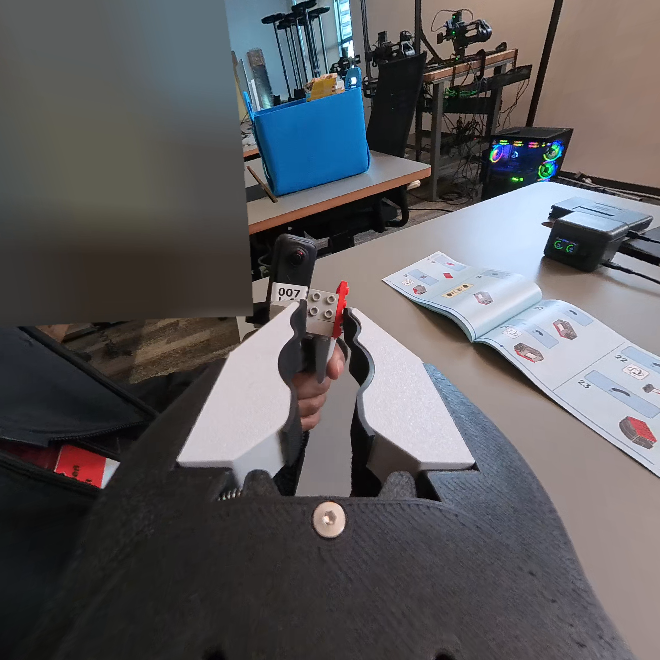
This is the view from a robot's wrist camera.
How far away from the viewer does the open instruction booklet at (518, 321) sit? About 0.34 m from the camera.
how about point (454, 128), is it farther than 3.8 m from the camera No.
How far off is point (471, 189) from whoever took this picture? Point (471, 189) sits about 2.60 m away.
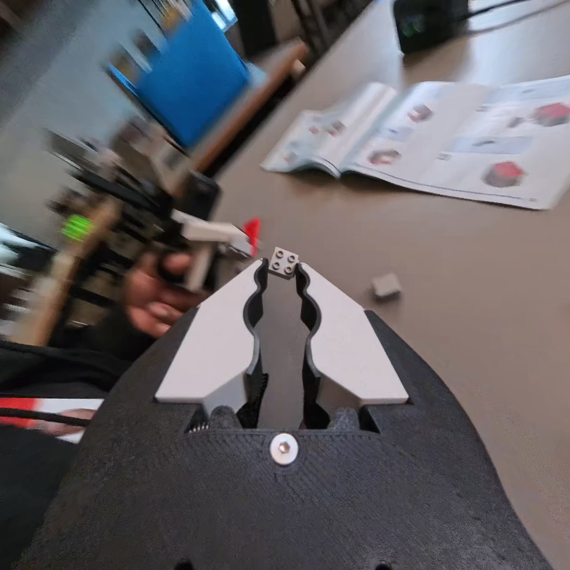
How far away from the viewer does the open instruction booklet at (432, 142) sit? About 0.23 m from the camera.
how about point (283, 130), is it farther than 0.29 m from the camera Yes.
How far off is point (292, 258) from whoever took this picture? Point (292, 258) sits about 0.16 m away.
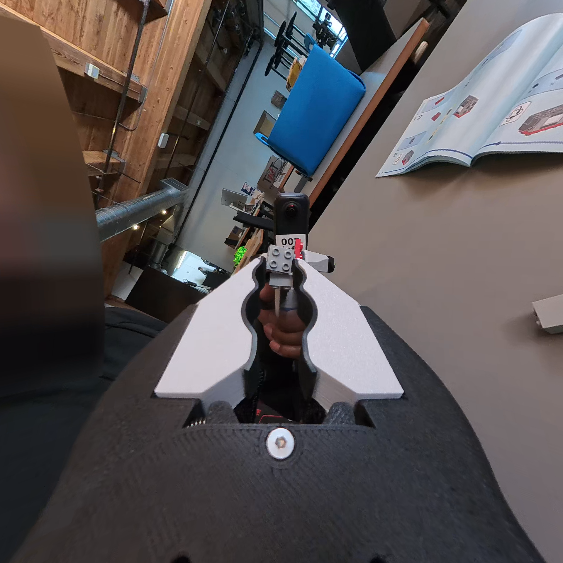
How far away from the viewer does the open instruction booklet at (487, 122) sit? About 0.22 m from the camera.
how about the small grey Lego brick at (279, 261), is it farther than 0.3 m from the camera No.
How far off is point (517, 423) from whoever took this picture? Point (517, 423) sits about 0.12 m away.
